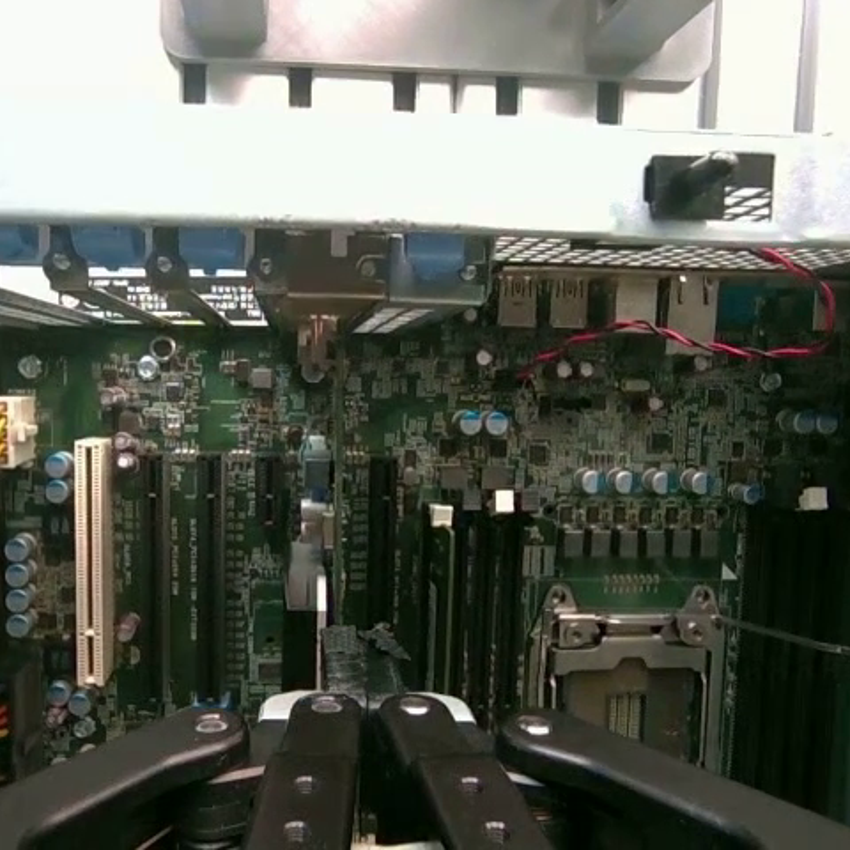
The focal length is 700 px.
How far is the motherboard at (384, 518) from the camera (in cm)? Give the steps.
Actual size ≈ 27.4 cm
Opposite edges: (3, 513), (745, 523)
Size in pixels = √((745 − 3)² + (523 − 513)²) = 742 px
Depth = focal length × actual size ÷ size in pixels = 700 × 27.4 ÷ 742 = 25.8 cm
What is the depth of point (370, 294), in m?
0.14
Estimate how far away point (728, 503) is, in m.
0.26
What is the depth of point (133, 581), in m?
0.25
